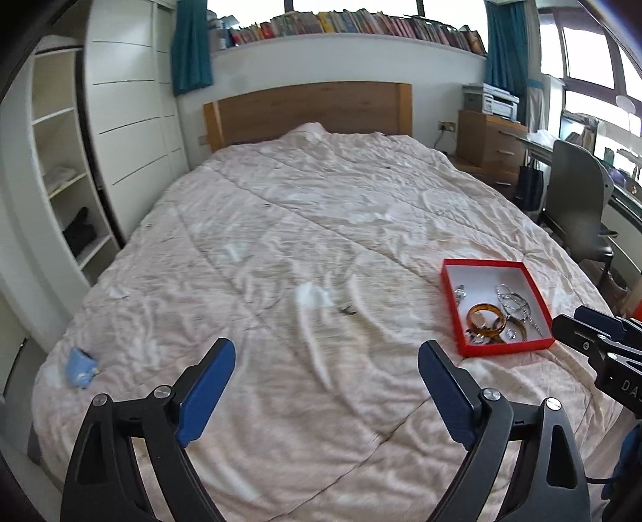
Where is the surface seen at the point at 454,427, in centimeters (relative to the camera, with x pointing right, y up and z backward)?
(4.6, -5.5, -6.7)

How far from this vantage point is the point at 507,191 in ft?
5.10

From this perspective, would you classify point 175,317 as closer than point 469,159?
Yes

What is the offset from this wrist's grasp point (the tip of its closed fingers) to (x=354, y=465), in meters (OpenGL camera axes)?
(0.034, -0.196, -0.100)

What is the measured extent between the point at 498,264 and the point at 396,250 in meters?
0.24

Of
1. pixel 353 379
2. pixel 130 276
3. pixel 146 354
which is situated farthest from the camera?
pixel 130 276

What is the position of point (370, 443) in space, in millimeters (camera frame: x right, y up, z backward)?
(55, -213, -252)

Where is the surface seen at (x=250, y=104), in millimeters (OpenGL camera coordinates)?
(-556, 1244, -1453)

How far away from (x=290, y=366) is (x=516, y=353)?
1.225 feet

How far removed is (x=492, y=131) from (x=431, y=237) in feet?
4.98

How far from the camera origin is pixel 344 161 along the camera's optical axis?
112.2 cm

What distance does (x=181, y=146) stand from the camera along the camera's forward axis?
61.44 inches

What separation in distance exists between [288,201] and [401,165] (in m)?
0.63

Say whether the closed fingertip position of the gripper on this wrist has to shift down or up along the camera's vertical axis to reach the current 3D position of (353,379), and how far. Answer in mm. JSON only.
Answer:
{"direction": "down", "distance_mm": 113}

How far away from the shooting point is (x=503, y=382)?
0.875 feet

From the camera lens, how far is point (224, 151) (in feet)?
4.67

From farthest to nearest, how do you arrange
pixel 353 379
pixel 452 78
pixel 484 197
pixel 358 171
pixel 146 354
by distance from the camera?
pixel 452 78, pixel 358 171, pixel 484 197, pixel 146 354, pixel 353 379

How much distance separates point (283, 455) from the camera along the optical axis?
9.81 inches

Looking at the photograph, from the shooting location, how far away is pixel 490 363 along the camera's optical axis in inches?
11.47

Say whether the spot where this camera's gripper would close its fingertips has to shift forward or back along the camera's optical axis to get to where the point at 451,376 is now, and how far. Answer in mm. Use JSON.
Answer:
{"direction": "back", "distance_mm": 53}

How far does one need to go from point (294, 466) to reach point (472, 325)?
1.144 ft

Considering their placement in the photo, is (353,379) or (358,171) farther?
(358,171)

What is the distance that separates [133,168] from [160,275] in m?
1.02

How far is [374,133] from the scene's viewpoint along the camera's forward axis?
1339mm

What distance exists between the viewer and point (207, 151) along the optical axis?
1687 mm

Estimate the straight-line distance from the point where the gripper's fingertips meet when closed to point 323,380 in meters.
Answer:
0.23

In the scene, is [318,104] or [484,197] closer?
[484,197]
